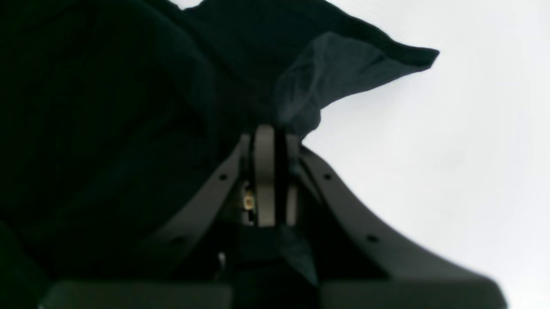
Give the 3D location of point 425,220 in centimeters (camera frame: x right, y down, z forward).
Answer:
(13.3, 5.8, 20.7)

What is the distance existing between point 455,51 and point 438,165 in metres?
0.110

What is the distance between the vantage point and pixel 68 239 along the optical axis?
0.167 m

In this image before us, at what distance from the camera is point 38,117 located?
0.560 feet

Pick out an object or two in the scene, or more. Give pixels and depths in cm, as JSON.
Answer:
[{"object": "t-shirt", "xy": [107, 107], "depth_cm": 17.5}]

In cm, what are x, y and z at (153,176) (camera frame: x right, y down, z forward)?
(-9.0, 1.6, 17.4)

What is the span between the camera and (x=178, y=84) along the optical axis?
17.5 cm

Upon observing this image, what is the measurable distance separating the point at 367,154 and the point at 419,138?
50 mm

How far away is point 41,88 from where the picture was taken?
0.172 meters

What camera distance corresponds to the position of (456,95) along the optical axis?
0.713 feet

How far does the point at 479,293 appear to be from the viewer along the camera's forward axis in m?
0.036

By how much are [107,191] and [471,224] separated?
30.1cm

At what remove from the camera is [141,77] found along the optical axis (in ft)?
0.579

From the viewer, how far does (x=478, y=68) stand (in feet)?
0.720

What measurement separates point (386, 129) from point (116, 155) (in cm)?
22.3
